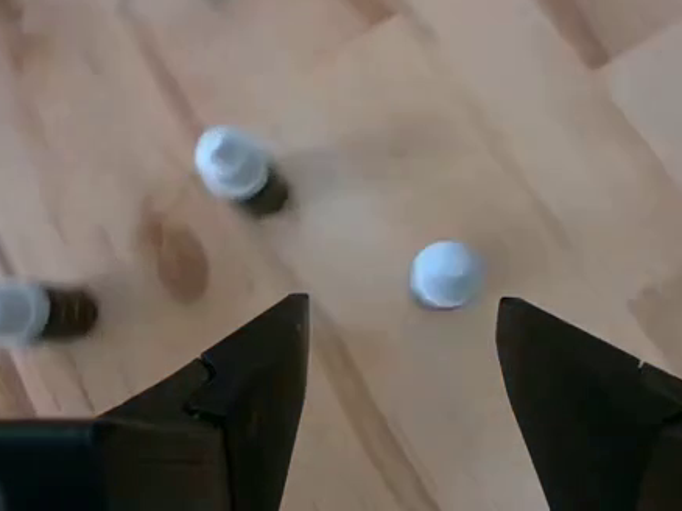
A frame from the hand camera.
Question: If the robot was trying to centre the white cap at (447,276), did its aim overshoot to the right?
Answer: No.

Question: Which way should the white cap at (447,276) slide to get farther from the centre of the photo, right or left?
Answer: Right.

